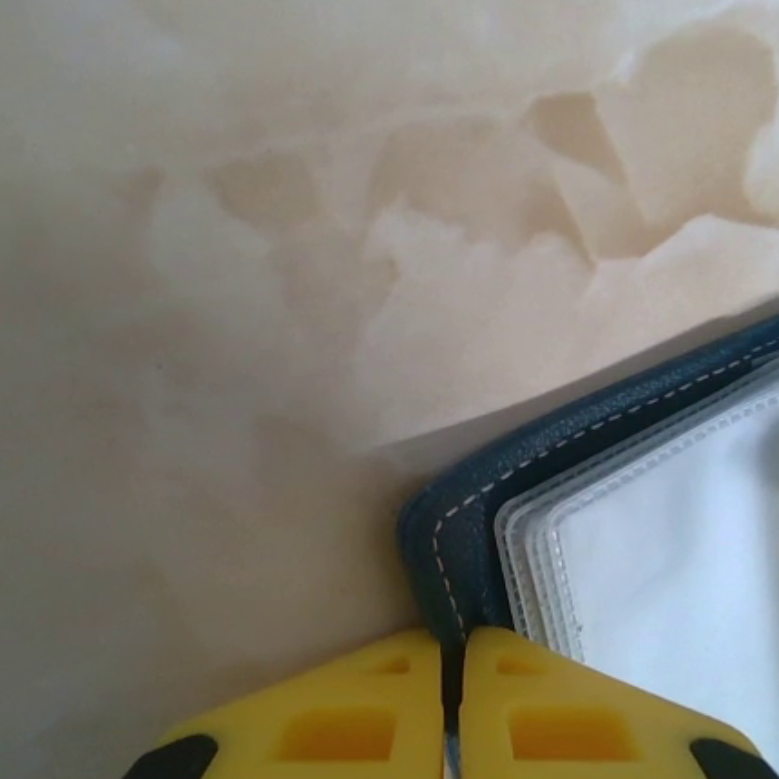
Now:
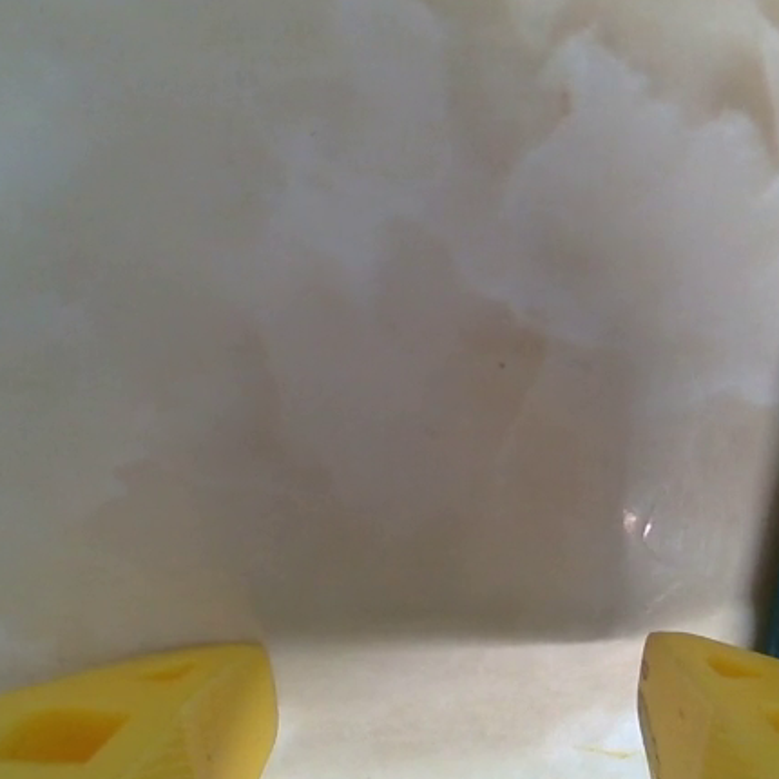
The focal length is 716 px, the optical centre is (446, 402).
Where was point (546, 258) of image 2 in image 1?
[410, 406]
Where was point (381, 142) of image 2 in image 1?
[229, 353]
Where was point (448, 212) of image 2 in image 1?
[309, 396]
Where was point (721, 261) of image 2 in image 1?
[565, 360]
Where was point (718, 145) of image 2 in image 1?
[537, 265]
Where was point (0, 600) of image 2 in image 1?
out of view
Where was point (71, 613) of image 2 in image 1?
out of view
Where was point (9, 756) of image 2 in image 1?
on the gripper
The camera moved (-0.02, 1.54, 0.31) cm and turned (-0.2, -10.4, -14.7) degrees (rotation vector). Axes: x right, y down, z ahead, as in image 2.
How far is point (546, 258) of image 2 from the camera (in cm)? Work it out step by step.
Match in image 1: (410, 406)
Lens distortion: small
Without the rotation = (410, 406) rotated by (0.2, 10.4, 14.7) degrees = (540, 411)
Disparity in y = 411 - 258 = 153 px
Pixels from centre = 411 - 402 = 9 px
Depth = (focal length * move down - pixels from centre * move ahead) / disparity = (716 * 1.54 - 9 * 0.31) / 153 = (1102.64 - 2.79) / 153 = 1099.85 / 153 = 7.2 cm
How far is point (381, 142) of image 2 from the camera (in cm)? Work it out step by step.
Match in image 1: (229, 353)
Lens distortion: small
Without the rotation = (229, 353) rotated by (0.2, 10.4, 14.7) degrees = (382, 317)
Disparity in y = 317 - 142 = 175 px
Pixels from centre = 317 - 402 = -85 px
Depth = (focal length * move down - pixels from centre * move ahead) / disparity = (716 * 1.54 - (-85) * 0.31) / 175 = (1102.64 - (-26.35)) / 175 = 1128.99 / 175 = 6.5 cm
